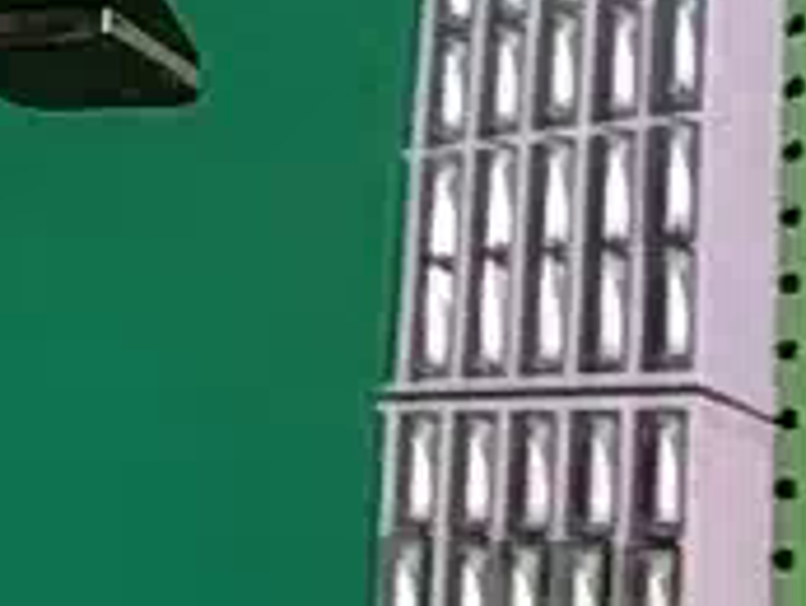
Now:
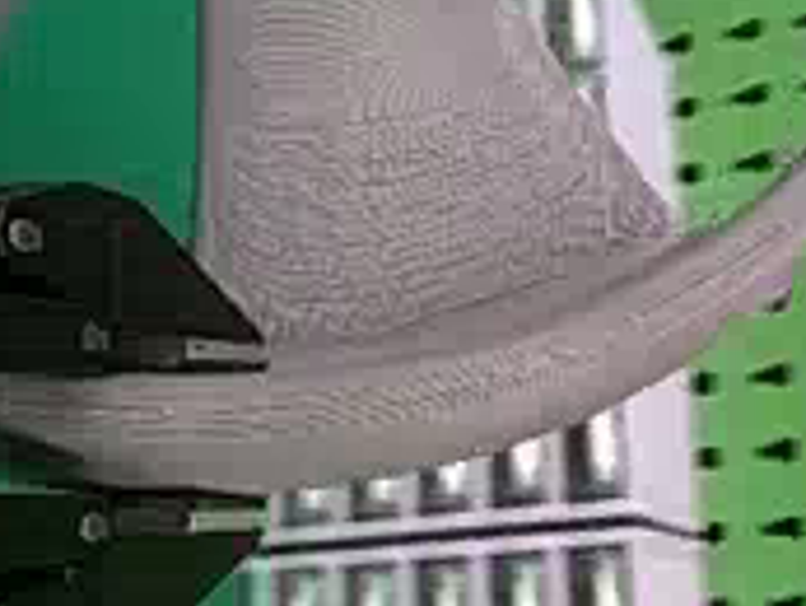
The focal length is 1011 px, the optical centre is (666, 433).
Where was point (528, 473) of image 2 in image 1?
[612, 342]
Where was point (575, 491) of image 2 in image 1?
[649, 361]
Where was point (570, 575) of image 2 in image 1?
[639, 433]
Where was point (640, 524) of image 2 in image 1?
[701, 393]
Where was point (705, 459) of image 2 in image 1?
[784, 351]
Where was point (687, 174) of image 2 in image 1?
[793, 87]
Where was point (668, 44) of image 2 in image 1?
out of view
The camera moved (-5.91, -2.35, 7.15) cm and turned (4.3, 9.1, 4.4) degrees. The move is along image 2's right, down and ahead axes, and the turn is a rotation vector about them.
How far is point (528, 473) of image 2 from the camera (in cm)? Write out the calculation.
Match in image 1: (612, 342)
Lens distortion: small
With the camera's turn undone = (612, 342) rotated by (-4.3, -9.1, -4.4) degrees = (445, 428)
Shift in x = 445 − 528 = -83 px
Pixels from centre = 445 − 666 = -221 px
Depth = (focal length × move right − pixels from centre × move ahead) ÷ shift = (1011 × (-5.91) − (-221) × 7.15) ÷ (-83) = (-5975.01 − (-1580.15)) ÷ (-83) = -4394.86 ÷ (-83) = 53.0 cm
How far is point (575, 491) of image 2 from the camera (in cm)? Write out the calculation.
Match in image 1: (649, 361)
Lens distortion: small
With the camera's turn undone = (649, 361) rotated by (-4.3, -9.1, -4.4) degrees = (484, 444)
Shift in x = 484 − 575 = -91 px
Pixels from centre = 484 − 666 = -182 px
Depth = (focal length × move right − pixels from centre × move ahead) ÷ shift = (1011 × (-5.91) − (-182) × 7.15) ÷ (-91) = (-5975.01 − (-1301.3)) ÷ (-91) = -4673.71 ÷ (-91) = 51.4 cm
